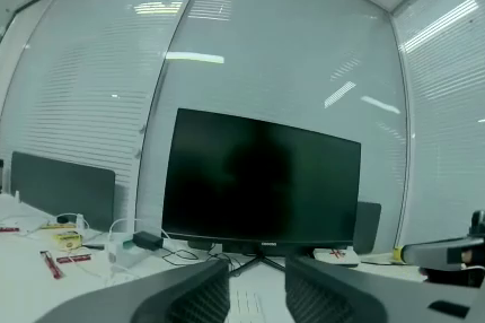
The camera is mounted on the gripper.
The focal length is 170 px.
the dark monitor breadth = 355 mm.
farther from viewpoint the white keyboard vs the dark monitor = The dark monitor.
